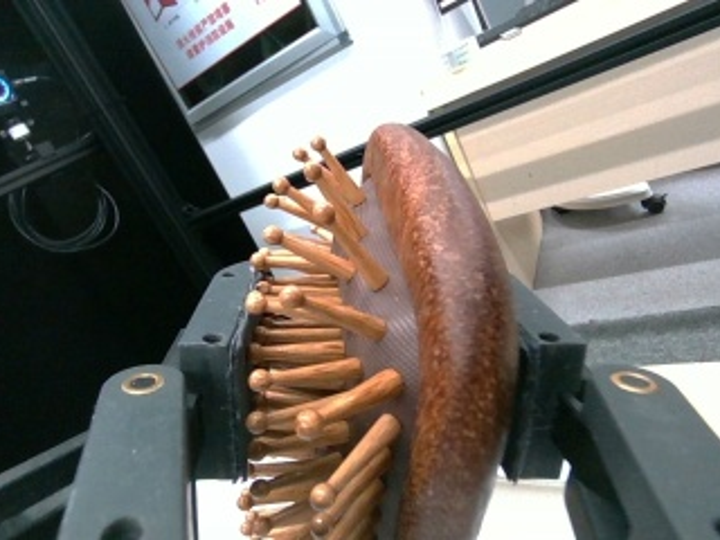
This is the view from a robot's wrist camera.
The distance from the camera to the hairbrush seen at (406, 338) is 0.083 m.
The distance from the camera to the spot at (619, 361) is 1.200 m.
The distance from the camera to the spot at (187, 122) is 1.263 m.
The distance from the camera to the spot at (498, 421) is 0.069 m.
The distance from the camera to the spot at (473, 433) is 0.067 m.
